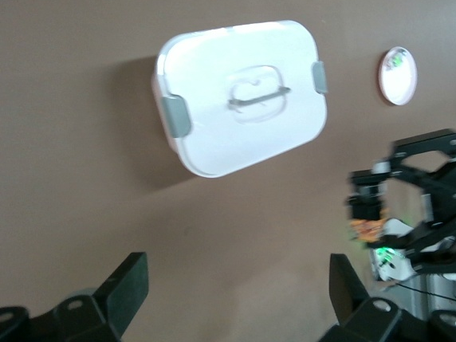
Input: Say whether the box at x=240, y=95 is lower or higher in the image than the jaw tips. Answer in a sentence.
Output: In the image, the box at x=240, y=95 appears higher than the jaw tips.
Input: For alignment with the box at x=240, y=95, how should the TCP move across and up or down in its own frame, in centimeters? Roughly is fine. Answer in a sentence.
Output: It's 2 centimeters to the left and 13 centimeters up.
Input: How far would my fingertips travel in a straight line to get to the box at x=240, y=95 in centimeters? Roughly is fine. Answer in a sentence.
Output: The gap is 40 centimeters.
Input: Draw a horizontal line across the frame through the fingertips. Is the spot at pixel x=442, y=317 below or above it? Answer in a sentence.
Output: The spot at pixel x=442, y=317 appears below the fingertips in the frame.
